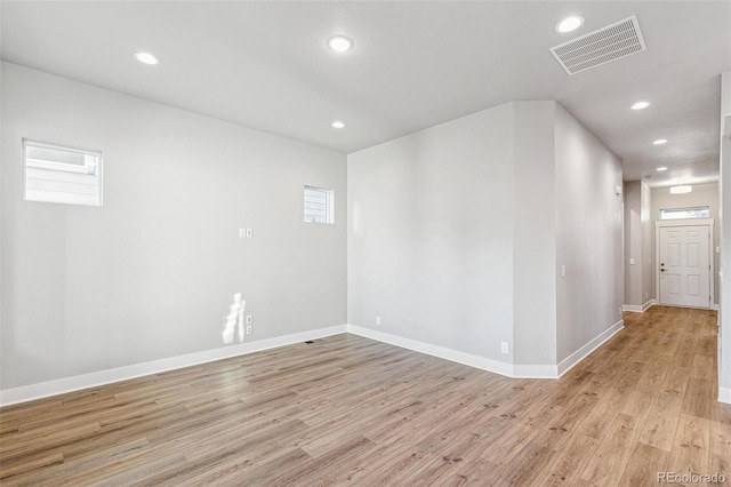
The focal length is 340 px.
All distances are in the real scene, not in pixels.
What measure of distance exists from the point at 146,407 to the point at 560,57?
4.80 meters

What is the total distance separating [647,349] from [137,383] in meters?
6.61

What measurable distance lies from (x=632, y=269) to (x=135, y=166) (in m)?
9.90

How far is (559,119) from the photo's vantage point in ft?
12.8

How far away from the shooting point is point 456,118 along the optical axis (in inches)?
172

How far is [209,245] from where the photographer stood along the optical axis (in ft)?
14.3

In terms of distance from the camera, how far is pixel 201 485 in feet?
6.73

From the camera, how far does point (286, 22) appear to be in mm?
2521

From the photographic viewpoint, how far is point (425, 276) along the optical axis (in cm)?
479

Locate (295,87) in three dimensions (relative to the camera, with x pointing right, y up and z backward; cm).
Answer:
(-74, 164, -356)

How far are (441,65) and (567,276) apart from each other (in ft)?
9.28

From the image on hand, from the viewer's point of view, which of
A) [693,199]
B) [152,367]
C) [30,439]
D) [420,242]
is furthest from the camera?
[693,199]

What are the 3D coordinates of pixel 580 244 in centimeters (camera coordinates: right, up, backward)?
(281, -1, -442)

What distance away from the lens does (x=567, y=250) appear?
4.08 meters

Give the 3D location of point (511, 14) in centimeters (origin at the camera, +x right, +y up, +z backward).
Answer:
(103, 163, -240)

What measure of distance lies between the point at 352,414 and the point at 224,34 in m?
3.30

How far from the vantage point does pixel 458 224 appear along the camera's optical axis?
439 centimetres

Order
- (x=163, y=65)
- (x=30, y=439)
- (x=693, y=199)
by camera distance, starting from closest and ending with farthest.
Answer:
(x=30, y=439) < (x=163, y=65) < (x=693, y=199)

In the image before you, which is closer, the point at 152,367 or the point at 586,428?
the point at 586,428

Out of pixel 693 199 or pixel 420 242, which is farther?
pixel 693 199

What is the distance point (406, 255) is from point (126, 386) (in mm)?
3696

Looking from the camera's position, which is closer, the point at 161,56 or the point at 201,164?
the point at 161,56

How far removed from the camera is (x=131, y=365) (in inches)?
147
